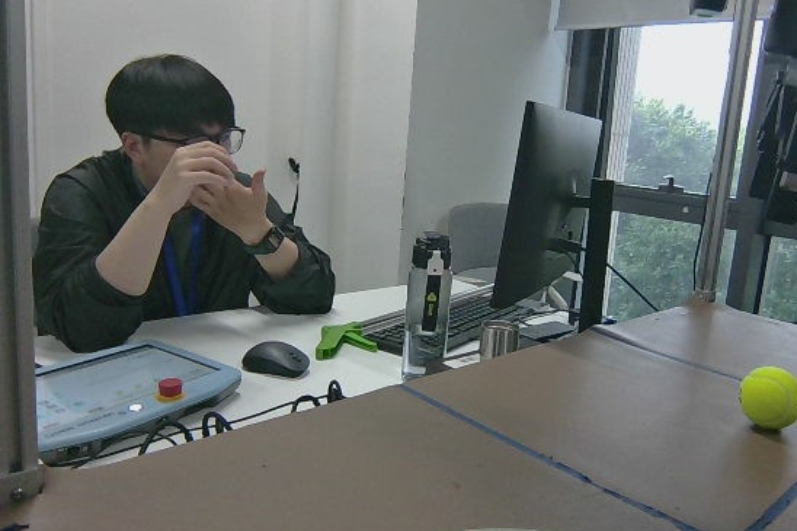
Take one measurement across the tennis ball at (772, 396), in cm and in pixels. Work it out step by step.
Real size ~ 6.6 cm
Endpoints: (772, 367), (772, 428)
Apparent size = 428 - 367 = 61 px
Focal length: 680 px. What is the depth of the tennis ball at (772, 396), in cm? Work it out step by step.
Depth = focal length * real size / apparent size = 680 * 6.6 / 61 = 73.6 cm
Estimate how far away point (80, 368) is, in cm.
93.8
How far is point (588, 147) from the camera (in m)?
1.32
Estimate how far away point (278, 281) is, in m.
1.32
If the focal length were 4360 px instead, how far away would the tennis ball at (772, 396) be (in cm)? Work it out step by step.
Depth = focal length * real size / apparent size = 4360 * 6.6 / 61 = 471.7 cm
